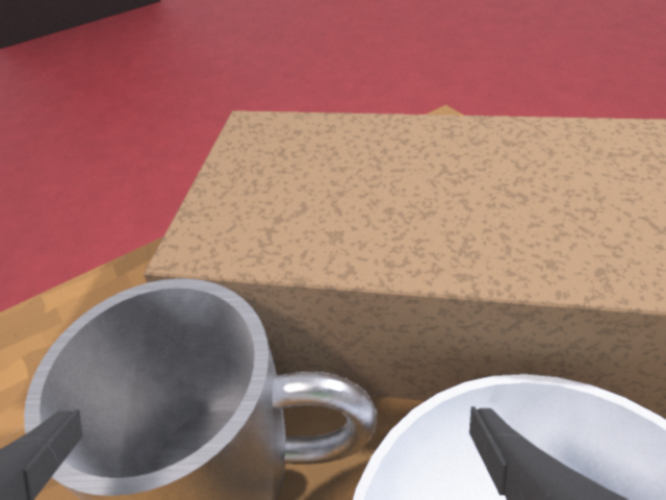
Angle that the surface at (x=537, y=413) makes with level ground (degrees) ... 69
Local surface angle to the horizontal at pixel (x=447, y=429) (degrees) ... 67
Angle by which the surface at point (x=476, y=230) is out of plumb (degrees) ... 90
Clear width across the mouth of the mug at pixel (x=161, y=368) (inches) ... 2.4
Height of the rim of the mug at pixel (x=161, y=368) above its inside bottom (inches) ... 3.0
